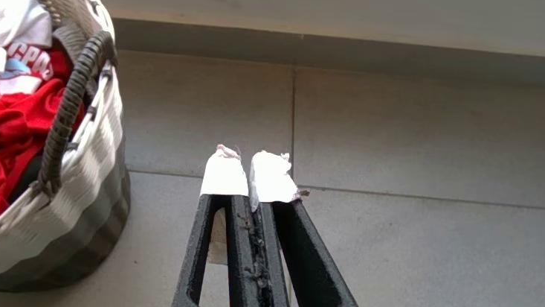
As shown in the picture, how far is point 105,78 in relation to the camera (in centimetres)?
40.2

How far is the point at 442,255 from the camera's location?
73.9 cm

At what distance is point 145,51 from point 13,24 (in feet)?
1.40

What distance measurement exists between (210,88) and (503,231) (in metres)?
0.51

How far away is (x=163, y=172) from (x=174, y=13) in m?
0.26

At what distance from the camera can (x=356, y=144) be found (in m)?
0.80

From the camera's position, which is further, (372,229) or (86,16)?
(372,229)

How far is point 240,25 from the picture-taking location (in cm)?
80.5

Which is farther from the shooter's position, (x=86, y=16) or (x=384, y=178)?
(x=384, y=178)

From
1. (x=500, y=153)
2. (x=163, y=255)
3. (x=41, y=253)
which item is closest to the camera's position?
(x=41, y=253)

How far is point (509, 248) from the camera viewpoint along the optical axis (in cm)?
76.1

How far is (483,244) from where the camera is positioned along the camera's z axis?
2.485 ft

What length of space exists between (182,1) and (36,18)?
0.34 m

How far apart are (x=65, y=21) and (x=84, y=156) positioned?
0.19 metres

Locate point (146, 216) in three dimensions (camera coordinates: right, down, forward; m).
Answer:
(-0.190, 0.095, 0.710)

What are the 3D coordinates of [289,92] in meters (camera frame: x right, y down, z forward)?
(0.026, -0.100, 0.829)

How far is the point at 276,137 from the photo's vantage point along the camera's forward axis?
2.595 ft

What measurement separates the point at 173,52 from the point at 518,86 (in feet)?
1.95

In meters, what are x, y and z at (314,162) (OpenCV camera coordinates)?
(0.064, 0.015, 0.778)

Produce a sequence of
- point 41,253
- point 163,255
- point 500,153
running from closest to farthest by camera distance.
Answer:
point 41,253
point 163,255
point 500,153

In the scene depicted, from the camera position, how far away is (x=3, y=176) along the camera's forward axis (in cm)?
35.5

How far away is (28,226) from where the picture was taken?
14.71 inches

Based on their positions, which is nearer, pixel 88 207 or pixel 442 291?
pixel 88 207
